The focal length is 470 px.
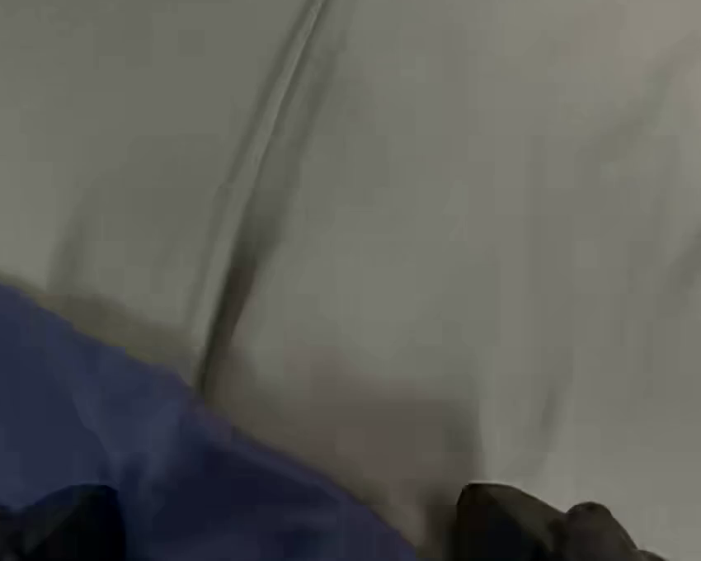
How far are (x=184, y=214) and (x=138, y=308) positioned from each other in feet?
0.101

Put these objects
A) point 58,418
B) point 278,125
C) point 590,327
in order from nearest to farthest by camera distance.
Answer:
point 58,418 < point 590,327 < point 278,125

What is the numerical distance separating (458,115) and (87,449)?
0.153 m

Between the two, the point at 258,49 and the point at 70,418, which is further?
the point at 258,49

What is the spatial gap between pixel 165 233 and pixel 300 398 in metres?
0.060

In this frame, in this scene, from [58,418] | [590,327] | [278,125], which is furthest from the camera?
[278,125]

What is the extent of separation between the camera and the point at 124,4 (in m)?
0.175

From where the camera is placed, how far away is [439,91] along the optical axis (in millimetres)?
160

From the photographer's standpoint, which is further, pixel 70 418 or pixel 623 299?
pixel 623 299

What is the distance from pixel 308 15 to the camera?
0.175 m

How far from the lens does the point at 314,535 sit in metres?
0.094

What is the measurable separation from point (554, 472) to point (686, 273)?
88mm

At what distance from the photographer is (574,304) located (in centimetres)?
12.8

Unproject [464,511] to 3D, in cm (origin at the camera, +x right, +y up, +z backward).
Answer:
(2.8, -5.3, -9.9)

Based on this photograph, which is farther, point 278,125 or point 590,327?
point 278,125

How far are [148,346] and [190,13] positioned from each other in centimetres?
14.7

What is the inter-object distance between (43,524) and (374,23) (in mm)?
200

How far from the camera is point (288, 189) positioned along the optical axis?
135mm

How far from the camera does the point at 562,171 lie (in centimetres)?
15.0

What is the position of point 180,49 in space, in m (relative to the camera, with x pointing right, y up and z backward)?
(-0.064, 0.092, -0.161)

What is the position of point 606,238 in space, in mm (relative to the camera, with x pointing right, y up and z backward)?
(84, 14, -140)

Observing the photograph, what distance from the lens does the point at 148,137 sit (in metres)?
0.139

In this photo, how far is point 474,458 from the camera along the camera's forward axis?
10.7cm
